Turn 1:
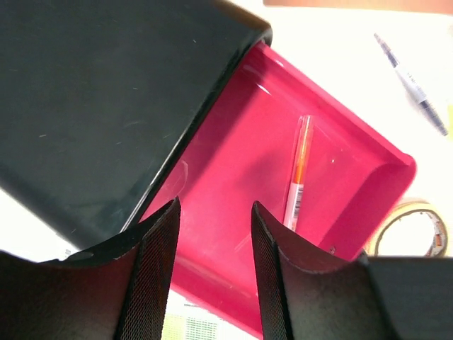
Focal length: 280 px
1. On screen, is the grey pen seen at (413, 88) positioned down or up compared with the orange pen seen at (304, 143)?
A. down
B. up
B
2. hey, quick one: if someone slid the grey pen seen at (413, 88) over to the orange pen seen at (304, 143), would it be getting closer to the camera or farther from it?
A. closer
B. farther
A
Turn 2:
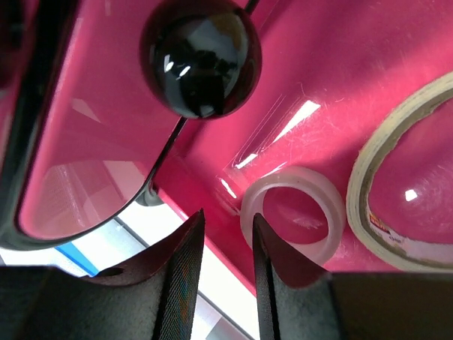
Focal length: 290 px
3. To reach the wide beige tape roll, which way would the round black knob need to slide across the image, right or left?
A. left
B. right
B
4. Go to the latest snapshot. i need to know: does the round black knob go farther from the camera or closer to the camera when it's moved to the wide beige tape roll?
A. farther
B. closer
A
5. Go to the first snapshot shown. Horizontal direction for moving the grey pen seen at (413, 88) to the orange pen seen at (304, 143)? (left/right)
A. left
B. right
A
